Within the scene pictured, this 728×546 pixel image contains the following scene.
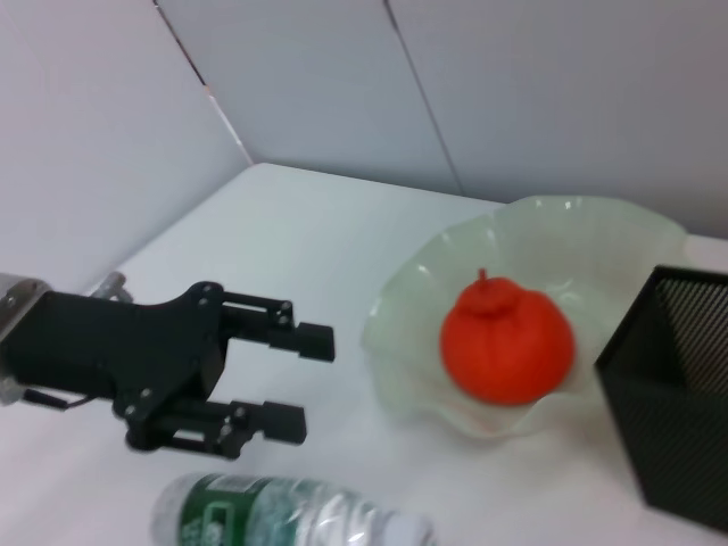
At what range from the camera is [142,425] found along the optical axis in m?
0.308

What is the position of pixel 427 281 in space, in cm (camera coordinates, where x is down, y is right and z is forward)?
(0.5, 4.2, 51.7)

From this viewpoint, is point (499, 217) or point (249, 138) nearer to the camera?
point (499, 217)

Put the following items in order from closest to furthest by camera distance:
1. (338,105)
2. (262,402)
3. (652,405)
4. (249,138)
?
1. (652,405)
2. (262,402)
3. (338,105)
4. (249,138)

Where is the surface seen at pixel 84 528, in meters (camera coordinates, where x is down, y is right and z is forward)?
(0.193, -0.218, 0.530)

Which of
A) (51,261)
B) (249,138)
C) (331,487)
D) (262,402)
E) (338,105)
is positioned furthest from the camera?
(249,138)

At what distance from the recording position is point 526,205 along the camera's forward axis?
51.9 centimetres

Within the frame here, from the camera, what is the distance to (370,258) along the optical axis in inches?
25.96

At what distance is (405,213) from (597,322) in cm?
27.2

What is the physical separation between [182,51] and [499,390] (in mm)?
669

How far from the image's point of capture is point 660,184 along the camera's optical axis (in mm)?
521

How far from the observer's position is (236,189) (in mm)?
922

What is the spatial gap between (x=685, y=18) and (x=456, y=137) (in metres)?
0.253

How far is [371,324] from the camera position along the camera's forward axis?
1.600 feet

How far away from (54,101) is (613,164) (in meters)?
0.624

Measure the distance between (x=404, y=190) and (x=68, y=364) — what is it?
460 millimetres

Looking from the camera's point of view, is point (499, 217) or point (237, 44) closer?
point (499, 217)

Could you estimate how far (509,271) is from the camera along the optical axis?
0.525 meters

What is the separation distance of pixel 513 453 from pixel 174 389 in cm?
21.3

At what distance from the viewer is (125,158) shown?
2.859 ft

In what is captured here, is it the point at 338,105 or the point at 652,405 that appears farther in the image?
the point at 338,105

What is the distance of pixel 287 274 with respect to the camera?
0.698 meters

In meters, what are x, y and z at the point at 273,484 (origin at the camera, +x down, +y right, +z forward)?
(0.122, -0.057, 0.403)
